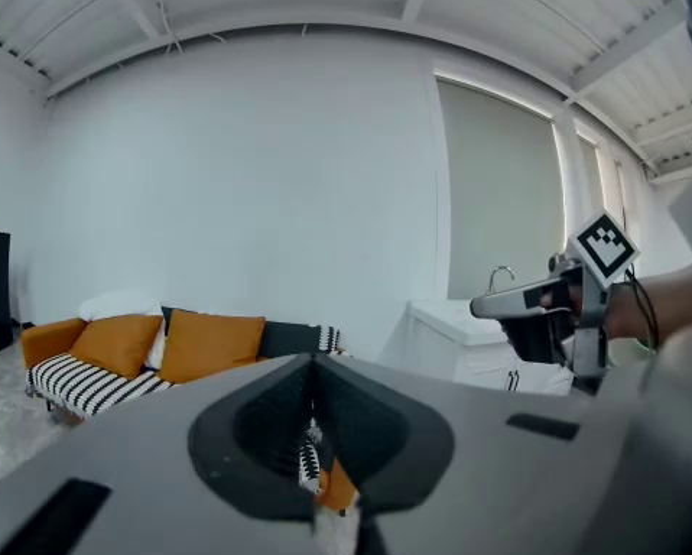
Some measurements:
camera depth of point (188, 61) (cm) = 89
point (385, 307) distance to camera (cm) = 124
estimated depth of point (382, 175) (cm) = 117
